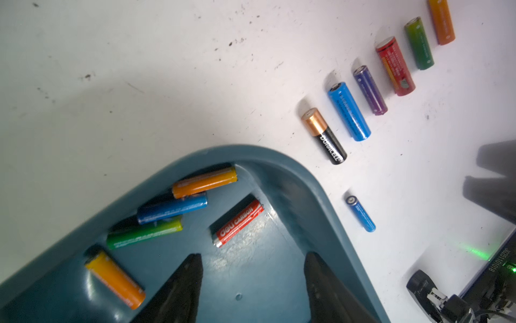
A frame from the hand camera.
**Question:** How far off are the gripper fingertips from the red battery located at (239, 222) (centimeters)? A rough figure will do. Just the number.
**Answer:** 4

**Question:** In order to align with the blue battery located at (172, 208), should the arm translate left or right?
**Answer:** left

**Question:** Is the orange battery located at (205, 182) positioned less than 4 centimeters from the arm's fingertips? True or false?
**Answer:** false

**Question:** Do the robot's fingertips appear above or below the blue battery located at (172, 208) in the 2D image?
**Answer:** below

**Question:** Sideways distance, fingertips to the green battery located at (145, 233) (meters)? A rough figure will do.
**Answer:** left by 0.07

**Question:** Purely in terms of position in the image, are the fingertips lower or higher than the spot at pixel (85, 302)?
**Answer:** higher

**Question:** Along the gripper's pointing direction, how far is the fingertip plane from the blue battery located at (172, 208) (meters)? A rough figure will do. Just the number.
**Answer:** 0.03

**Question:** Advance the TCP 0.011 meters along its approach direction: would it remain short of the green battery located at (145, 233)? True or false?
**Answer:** true

